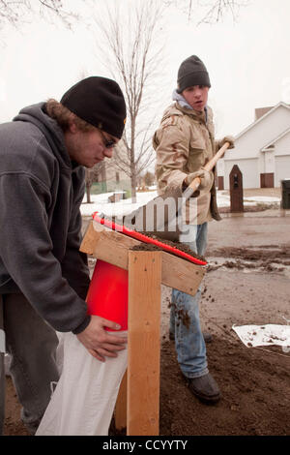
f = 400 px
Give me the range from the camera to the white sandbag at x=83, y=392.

1.55 metres.

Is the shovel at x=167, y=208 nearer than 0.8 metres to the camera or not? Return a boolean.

False

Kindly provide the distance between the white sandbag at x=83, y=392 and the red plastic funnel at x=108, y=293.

0.39 metres.

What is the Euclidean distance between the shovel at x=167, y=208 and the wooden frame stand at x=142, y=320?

0.61 metres.

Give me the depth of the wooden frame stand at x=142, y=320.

1.49 metres.

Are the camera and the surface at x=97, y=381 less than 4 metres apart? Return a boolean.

True

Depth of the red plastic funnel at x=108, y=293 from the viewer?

1.57 metres.

